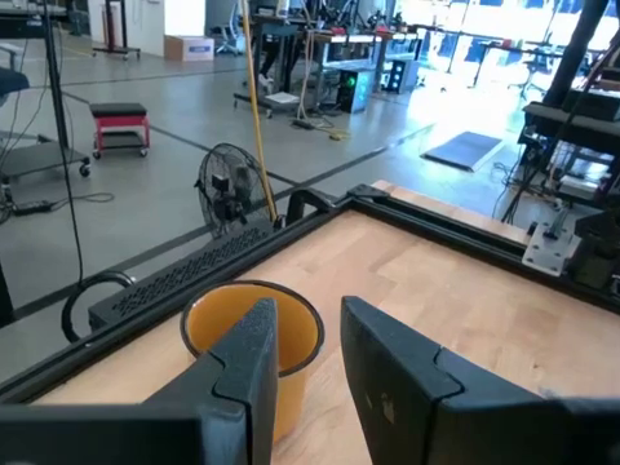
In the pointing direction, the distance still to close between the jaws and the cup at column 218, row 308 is 224mm.
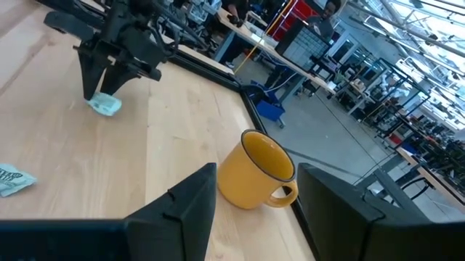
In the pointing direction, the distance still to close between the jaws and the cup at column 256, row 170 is 212mm.
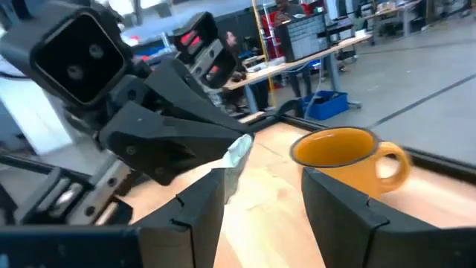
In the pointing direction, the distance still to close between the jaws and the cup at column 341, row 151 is 230mm.
